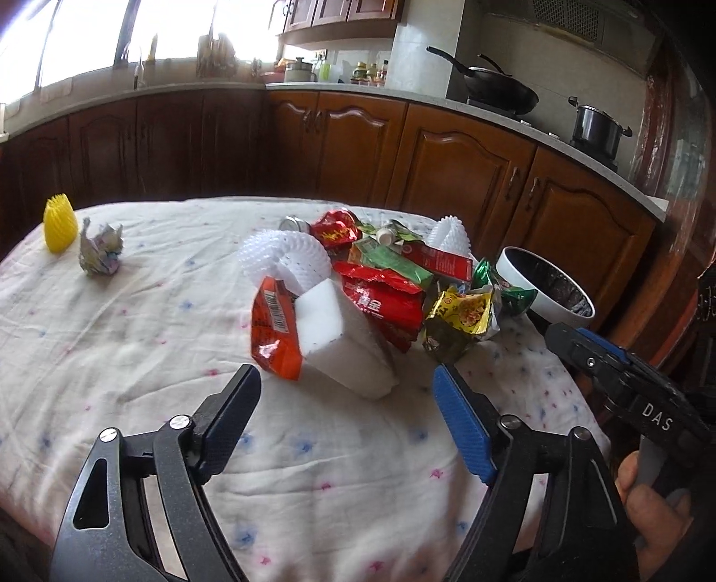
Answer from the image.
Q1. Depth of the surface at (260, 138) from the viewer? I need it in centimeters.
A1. 134.1 centimeters

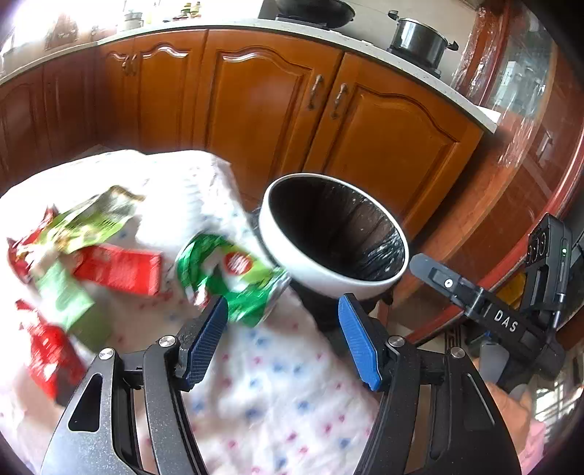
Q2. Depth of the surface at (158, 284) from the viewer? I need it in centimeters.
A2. 14.3 centimeters

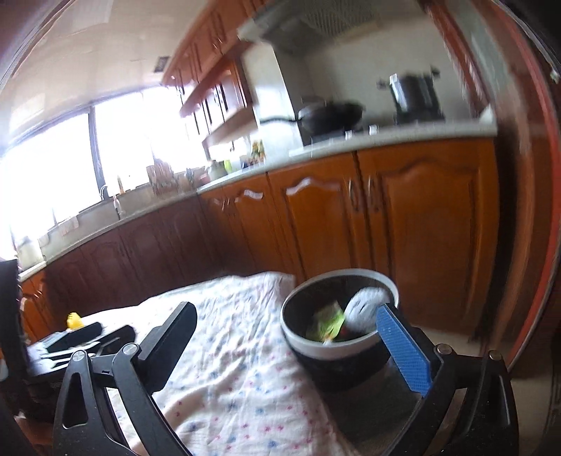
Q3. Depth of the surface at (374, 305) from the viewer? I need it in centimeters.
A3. 31.8 centimeters

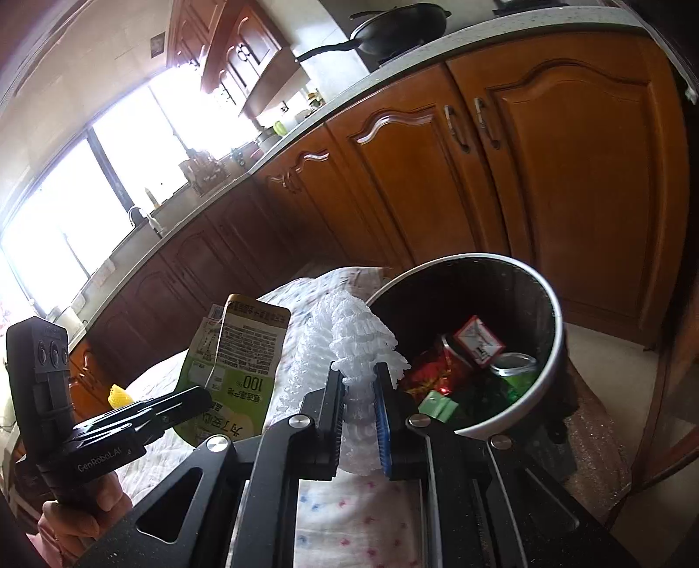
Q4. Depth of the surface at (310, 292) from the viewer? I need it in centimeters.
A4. 43.6 centimeters

